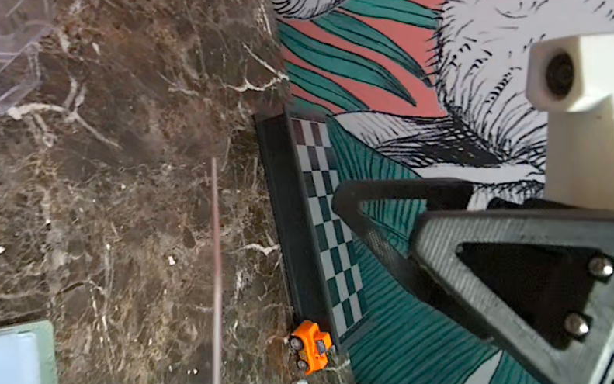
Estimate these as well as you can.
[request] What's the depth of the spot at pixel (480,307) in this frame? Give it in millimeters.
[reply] 207 millimeters
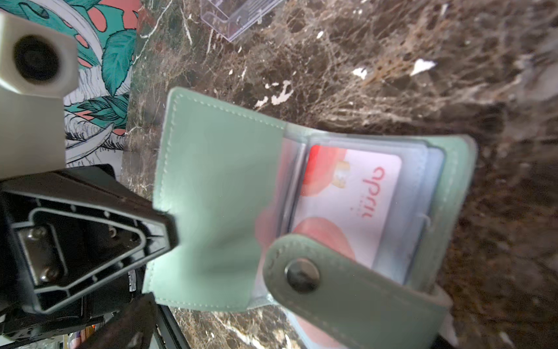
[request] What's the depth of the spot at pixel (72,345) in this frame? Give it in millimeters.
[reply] 637 millimeters
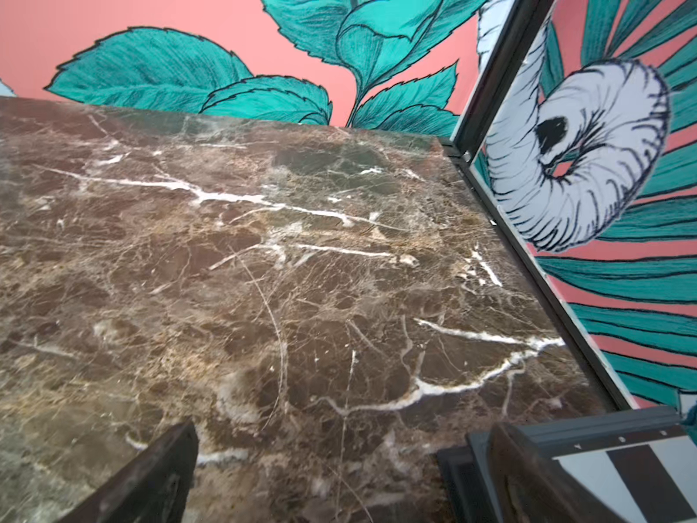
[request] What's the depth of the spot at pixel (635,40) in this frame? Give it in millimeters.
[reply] 265 millimeters
